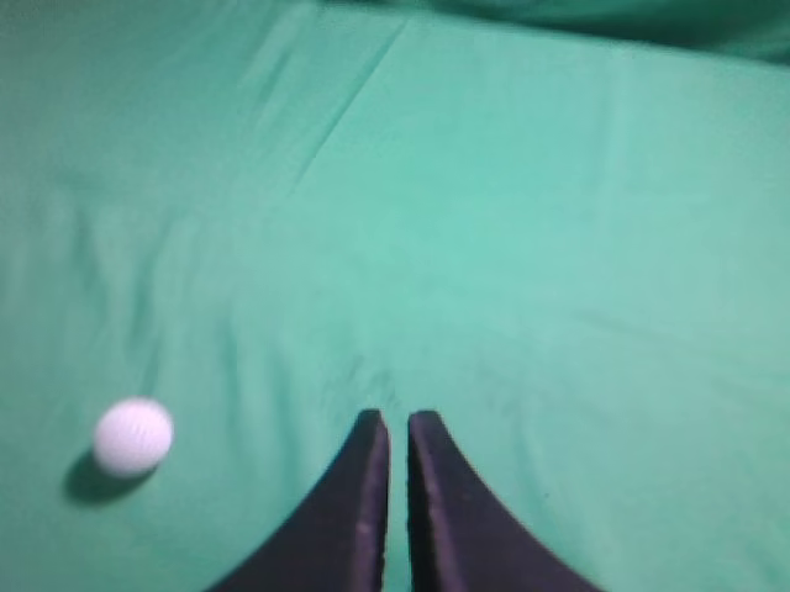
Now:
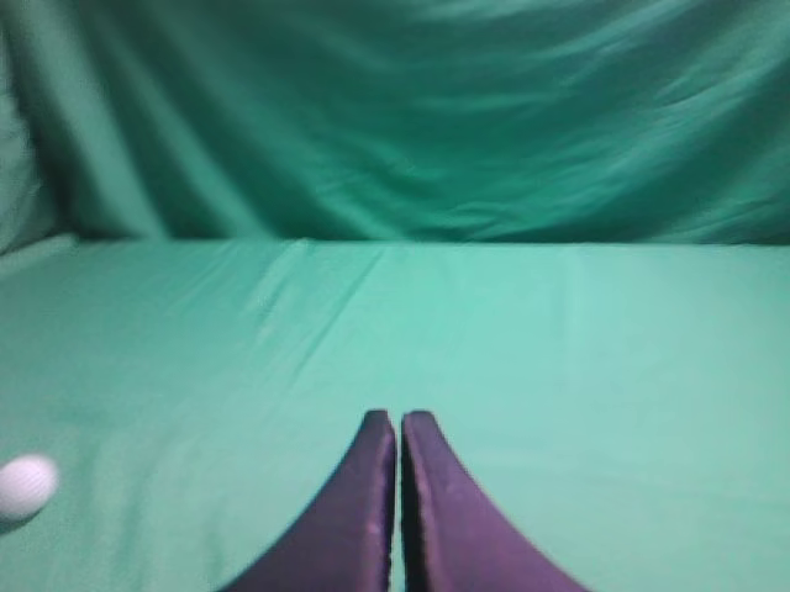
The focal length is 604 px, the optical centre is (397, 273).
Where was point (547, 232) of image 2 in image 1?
[598, 22]
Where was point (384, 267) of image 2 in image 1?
[406, 44]
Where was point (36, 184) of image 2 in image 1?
out of view
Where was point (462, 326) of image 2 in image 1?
[487, 132]
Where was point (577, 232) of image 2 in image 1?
[632, 27]
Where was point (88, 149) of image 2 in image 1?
out of view
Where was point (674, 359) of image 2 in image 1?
[708, 201]
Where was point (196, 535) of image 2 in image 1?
[204, 328]
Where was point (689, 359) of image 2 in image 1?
[724, 203]
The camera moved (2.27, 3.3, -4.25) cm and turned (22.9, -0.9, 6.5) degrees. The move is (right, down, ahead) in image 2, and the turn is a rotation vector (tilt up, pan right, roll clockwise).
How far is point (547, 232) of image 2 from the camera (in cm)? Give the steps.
Same point in image 1: (598, 22)
Lens distortion: small
Without the rotation = (598, 22) rotated by (-22.9, 0.9, -6.5) degrees = (577, 256)
Shift in x = 577 − 547 = 30 px
Pixels from centre = 577 − 397 = 180 px
Depth = (focal length × move right − pixels from centre × move ahead) / shift = (604 × 2.27 − 180 × (-4.25)) / 30 = (1371.08 − (-765)) / 30 = 2136.08 / 30 = 71.2 cm
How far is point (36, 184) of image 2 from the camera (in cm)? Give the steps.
Same point in image 1: out of view, so can't triangulate
Depth by eye ≈ 93.7 cm
